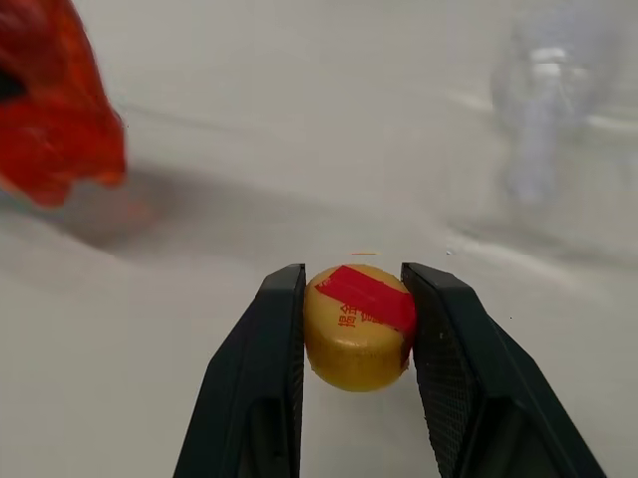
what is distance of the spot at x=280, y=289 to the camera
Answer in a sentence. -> The depth is 8.1cm.
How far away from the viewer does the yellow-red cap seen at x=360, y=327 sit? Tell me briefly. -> Approximately 8.0cm.
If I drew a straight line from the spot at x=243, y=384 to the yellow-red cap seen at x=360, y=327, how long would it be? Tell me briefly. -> approx 2.8cm
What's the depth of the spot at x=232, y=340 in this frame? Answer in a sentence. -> The spot at x=232, y=340 sits about 6.9cm away.
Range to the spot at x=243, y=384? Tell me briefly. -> Looks like 6.2cm.
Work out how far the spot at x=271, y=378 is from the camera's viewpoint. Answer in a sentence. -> I'd estimate 6.2cm.
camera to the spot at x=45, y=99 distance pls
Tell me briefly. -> 16.6cm.
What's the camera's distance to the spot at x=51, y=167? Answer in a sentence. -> The spot at x=51, y=167 sits about 18.0cm away.
